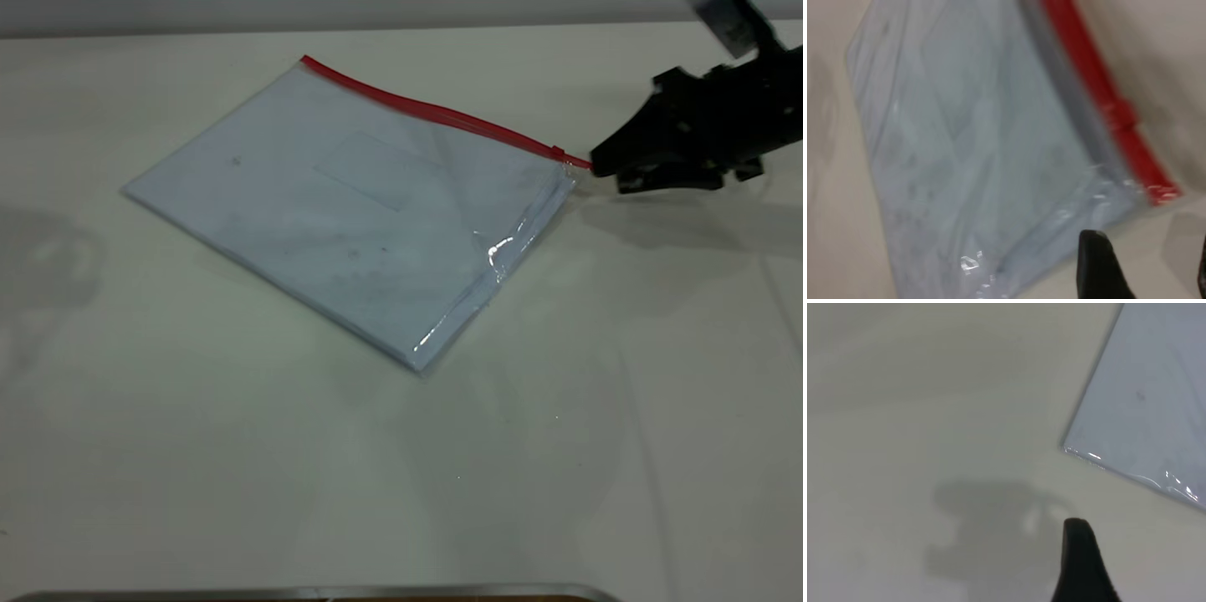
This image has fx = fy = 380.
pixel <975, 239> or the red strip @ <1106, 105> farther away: pixel <975, 239>
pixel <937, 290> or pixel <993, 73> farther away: pixel <937, 290>
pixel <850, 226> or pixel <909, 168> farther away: pixel <850, 226>
